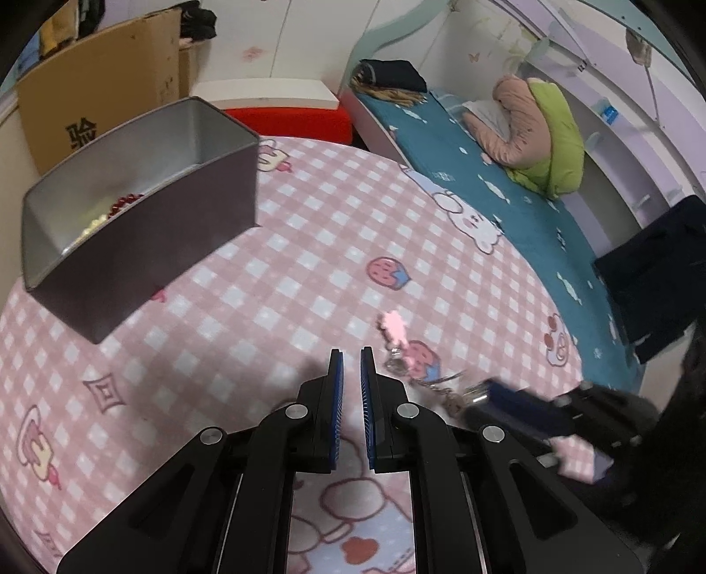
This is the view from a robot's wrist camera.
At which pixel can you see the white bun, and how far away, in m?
Not visible
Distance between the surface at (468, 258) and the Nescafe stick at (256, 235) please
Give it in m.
Nescafe stick not visible
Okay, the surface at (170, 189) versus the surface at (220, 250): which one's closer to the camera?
The surface at (170, 189)
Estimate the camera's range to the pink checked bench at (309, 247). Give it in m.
0.183 m
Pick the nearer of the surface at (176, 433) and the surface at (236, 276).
The surface at (176, 433)
